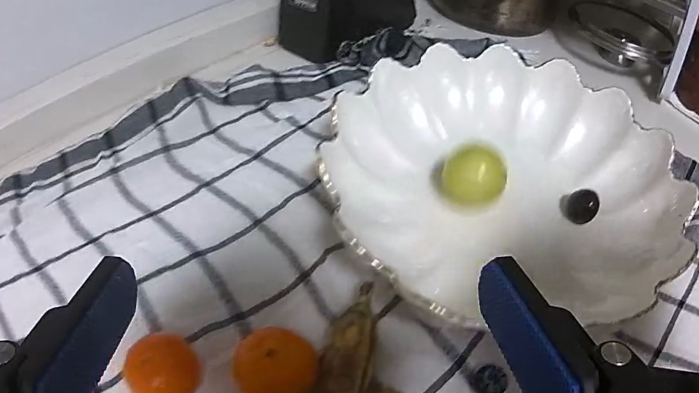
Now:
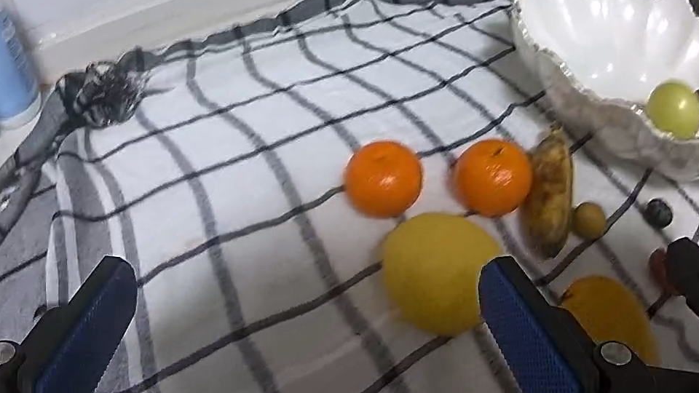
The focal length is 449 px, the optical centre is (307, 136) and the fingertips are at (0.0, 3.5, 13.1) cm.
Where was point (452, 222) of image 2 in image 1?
out of view
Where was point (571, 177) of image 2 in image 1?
[367, 361]
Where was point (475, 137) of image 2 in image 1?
[277, 298]
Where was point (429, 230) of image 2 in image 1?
out of view
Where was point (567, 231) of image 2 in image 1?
out of view
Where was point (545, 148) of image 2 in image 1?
[344, 326]
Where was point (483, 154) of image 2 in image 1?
[258, 349]
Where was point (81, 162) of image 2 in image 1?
out of view
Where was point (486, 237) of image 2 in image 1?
out of view
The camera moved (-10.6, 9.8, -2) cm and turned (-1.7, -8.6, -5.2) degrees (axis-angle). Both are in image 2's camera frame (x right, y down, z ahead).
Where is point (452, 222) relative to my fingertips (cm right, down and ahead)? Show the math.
Same point in image 1: out of view, so can't triangulate
Depth by eye ~ 19.3 cm
Right of the camera ~ 6.6 cm
Down from the camera ~ 3.9 cm
Offset = (right, down, depth) - fingertips = (6.6, 3.9, 19.3) - (0.0, 3.5, 13.1) = (6.6, 0.4, 6.2) cm
Between the fingers? no
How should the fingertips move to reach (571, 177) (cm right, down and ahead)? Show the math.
Same point in image 1: (367, 361)
Lens distortion: too large to triangulate
Depth by eye ~ 24.0 cm
Right of the camera ~ 16.2 cm
Down from the camera ~ 2.5 cm
Offset = (right, down, depth) - fingertips = (16.2, 2.5, 24.0) - (0.0, 3.5, 13.1) = (16.2, -1.0, 10.9) cm
Between the fingers? no
